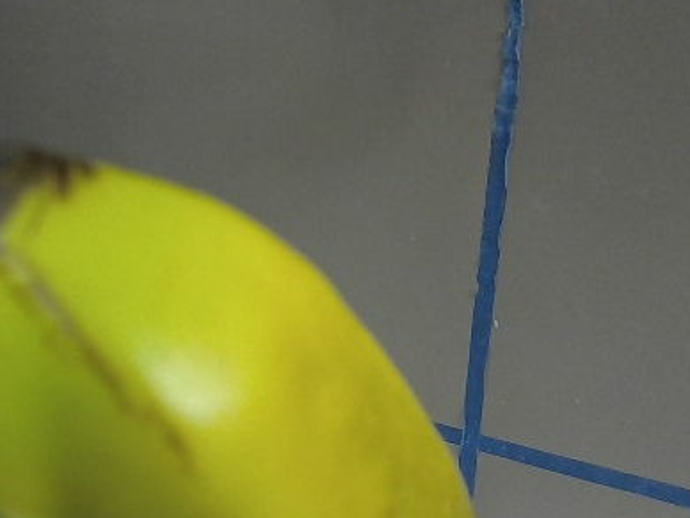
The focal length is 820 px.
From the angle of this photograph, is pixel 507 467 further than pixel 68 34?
No

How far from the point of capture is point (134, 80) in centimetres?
46.3

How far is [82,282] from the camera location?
0.286 feet

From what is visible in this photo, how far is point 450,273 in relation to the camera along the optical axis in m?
0.414

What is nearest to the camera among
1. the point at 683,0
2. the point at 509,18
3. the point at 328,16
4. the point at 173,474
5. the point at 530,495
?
the point at 173,474

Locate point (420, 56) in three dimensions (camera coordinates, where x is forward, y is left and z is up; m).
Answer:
(0.389, -0.035, 0.094)

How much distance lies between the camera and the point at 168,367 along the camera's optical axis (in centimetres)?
8.7

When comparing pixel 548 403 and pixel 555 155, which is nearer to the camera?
pixel 555 155

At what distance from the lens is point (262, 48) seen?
0.424 meters

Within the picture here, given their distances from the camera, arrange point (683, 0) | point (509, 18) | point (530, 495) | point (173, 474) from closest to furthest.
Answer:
point (173, 474) < point (683, 0) < point (509, 18) < point (530, 495)

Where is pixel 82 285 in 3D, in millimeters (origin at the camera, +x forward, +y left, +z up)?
(87, 28, -3)

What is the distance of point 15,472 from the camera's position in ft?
0.290

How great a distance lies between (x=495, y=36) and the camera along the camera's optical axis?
373 mm

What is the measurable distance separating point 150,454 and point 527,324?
33.7 centimetres

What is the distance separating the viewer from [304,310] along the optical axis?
0.103 meters

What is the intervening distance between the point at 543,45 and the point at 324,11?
0.350ft

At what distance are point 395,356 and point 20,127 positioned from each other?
0.277 meters

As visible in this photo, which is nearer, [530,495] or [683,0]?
[683,0]

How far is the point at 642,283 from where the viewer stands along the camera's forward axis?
37.6cm

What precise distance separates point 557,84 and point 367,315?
0.501 ft

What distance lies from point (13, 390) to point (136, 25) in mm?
402

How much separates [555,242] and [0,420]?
330 mm

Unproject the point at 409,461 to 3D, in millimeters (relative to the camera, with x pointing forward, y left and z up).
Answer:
(116, -9, -29)
